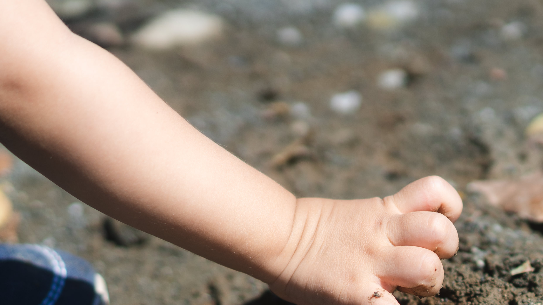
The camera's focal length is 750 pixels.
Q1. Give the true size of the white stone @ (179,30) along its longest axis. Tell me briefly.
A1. I'd put the white stone @ (179,30) at 59 mm.

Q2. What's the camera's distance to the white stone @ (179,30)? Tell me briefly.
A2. Its depth is about 473 mm.

